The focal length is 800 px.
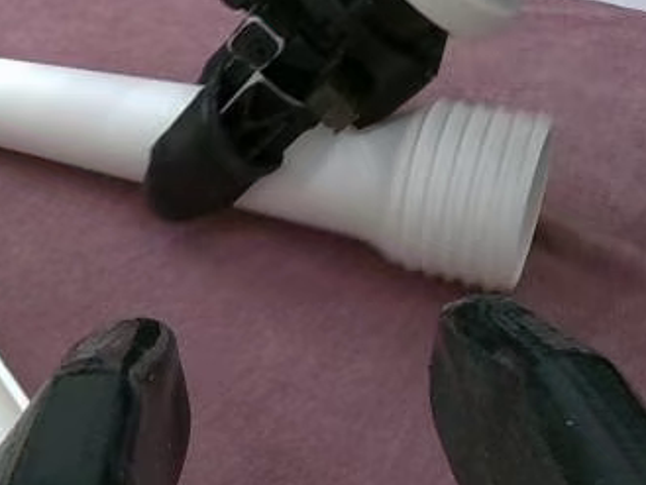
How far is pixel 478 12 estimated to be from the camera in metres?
0.186

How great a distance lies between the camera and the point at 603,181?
0.896 feet

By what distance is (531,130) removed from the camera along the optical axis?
8.43 inches

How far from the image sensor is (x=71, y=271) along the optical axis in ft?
0.819

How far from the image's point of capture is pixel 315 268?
0.244 m

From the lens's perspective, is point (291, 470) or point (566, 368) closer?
point (566, 368)

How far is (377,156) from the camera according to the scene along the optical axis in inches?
8.86

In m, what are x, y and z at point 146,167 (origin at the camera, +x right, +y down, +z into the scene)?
(-0.058, -0.024, 0.259)

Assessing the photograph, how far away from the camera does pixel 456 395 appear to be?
0.310ft

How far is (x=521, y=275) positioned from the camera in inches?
9.57

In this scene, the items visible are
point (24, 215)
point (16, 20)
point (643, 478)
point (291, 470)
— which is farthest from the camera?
point (16, 20)

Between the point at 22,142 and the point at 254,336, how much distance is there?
0.125 m

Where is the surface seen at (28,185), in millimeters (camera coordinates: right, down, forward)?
(-108, -21, 285)

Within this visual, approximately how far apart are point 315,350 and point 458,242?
0.048 meters

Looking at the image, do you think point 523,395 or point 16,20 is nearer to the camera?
point 523,395

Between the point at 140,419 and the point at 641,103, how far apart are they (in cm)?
27.7

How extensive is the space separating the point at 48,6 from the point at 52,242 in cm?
18.0

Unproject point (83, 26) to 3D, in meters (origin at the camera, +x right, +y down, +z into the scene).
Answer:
(-0.112, -0.101, 0.366)

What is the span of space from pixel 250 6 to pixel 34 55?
0.176m

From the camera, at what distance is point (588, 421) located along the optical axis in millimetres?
69

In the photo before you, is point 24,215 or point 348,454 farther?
point 24,215

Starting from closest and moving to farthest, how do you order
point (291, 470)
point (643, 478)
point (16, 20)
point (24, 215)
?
point (643, 478)
point (291, 470)
point (24, 215)
point (16, 20)

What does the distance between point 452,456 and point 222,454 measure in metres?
0.114
